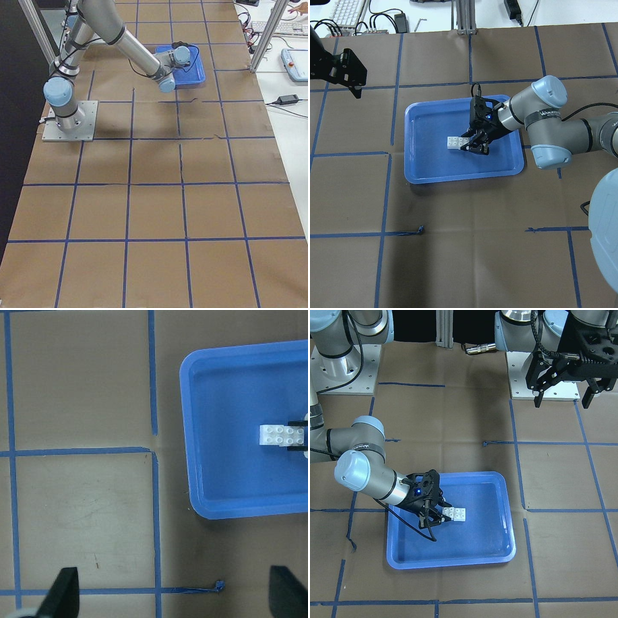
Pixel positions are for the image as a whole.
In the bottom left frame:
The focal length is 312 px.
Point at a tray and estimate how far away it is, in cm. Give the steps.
Position in the image: (258, 509)
Edge pixels: (270, 344), (283, 513)
Size in the image = √((283 − 270)² + (513 − 344)²) = 169 px
Real size ≈ 26.3 cm
Depth = focal length × real size ÷ size in the image = 312 × 26.3 ÷ 169 = 48.6 cm
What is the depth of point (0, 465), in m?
0.53
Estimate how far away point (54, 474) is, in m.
0.53
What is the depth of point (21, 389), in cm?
52.4
